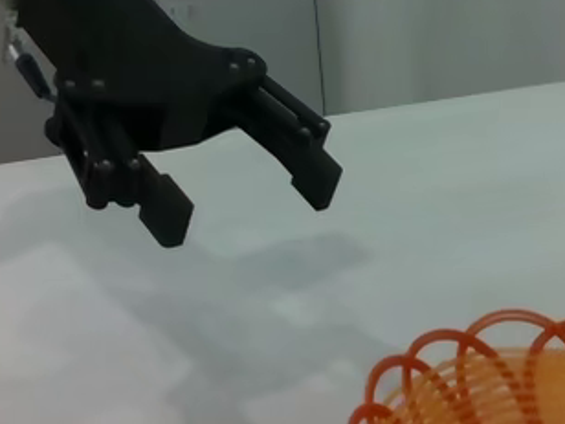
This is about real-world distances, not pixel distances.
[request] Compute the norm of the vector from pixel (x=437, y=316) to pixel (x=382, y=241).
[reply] ~9.5cm
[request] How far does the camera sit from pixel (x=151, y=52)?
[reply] ~41.5cm
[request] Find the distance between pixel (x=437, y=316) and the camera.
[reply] ~53.0cm
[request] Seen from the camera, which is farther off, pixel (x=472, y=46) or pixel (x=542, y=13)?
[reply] pixel (x=472, y=46)
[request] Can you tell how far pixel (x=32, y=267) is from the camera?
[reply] ~61.4cm
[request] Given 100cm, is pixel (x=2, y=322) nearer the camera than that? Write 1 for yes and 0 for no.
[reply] 1
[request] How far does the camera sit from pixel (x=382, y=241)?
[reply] ~61.8cm
